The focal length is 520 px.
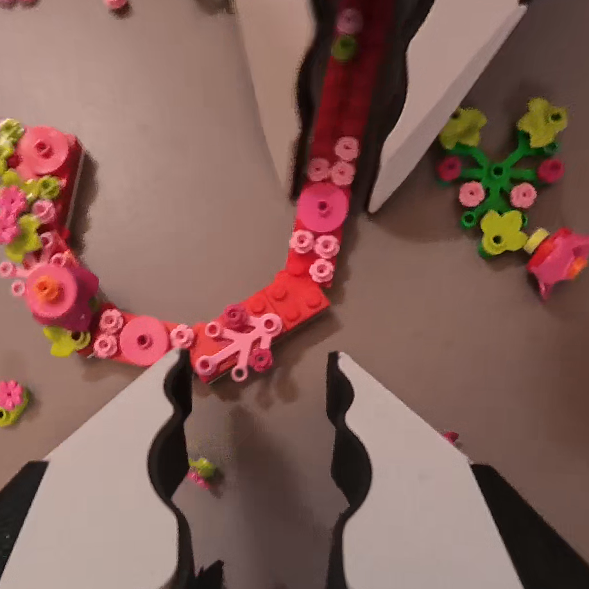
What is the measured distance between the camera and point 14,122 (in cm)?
18.2

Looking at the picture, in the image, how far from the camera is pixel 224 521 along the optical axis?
0.162 m

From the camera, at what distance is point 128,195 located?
19.0 cm

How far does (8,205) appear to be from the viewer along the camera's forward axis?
0.564 feet

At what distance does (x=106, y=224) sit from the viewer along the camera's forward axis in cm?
18.7

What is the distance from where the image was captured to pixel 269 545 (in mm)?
160

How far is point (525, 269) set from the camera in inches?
7.21

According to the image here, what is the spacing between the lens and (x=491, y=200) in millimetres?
185

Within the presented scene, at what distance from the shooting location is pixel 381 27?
195mm
